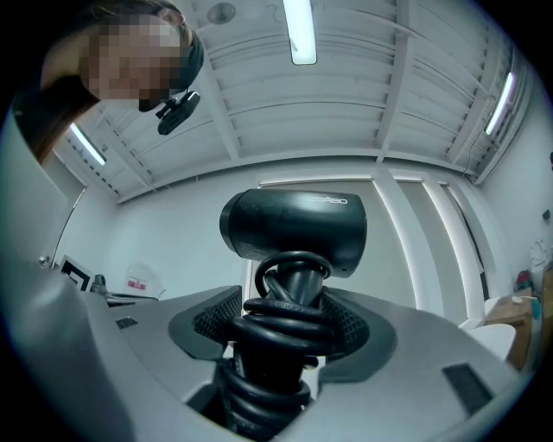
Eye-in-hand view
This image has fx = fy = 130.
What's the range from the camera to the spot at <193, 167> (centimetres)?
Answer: It's about 169.2 cm away.
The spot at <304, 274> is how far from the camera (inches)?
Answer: The spot at <304, 274> sits about 4.0 in away.
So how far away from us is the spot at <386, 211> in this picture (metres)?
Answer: 1.366 m or so.
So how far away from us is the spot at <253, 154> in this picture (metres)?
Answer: It's 1.601 m away.
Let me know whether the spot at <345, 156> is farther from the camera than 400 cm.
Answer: nope
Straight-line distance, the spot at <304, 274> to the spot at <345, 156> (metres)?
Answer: 2.087 m or so.
